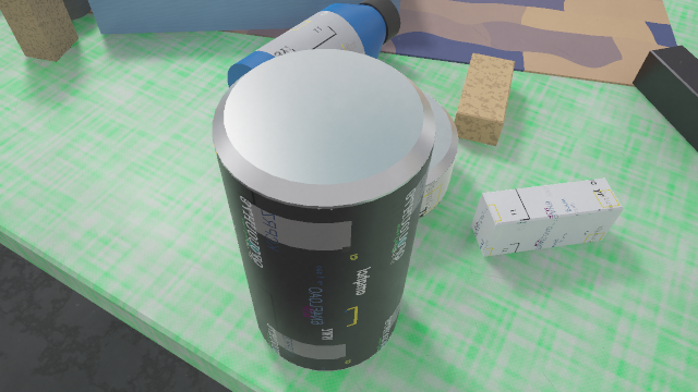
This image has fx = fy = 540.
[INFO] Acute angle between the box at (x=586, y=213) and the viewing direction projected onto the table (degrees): 79
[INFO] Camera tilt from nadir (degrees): 39
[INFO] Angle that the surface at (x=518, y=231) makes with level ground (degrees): 90
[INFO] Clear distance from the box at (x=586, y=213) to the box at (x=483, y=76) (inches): 2.1
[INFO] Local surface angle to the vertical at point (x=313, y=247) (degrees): 0
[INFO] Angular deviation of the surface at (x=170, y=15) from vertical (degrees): 0
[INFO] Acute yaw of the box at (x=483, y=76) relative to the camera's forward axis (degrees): 16
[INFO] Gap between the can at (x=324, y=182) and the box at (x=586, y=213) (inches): 1.9
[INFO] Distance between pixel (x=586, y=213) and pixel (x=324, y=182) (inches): 6.5
